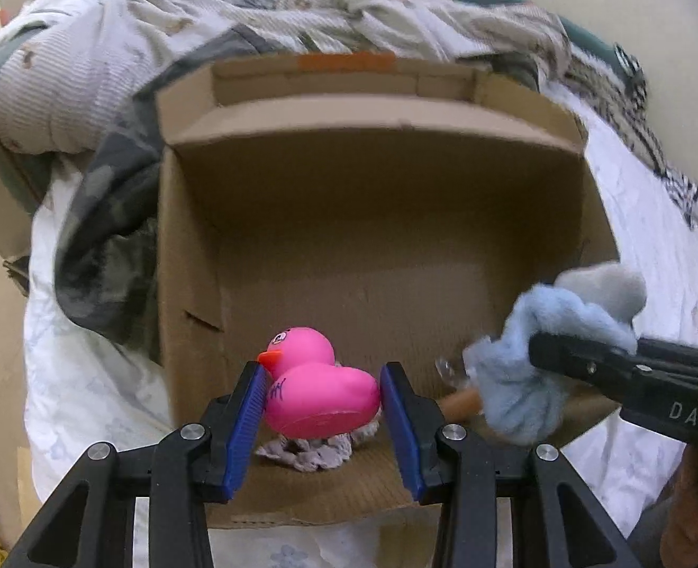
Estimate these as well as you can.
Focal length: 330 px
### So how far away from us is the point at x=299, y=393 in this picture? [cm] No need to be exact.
Close to 10 centimetres.

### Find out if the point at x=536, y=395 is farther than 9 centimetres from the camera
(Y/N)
Y

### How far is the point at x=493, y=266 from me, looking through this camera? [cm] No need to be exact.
26 centimetres or so.

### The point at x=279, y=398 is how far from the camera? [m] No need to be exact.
Estimated at 0.11 metres.

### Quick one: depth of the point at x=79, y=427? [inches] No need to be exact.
7 inches or so.

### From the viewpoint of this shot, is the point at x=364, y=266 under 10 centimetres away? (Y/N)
N

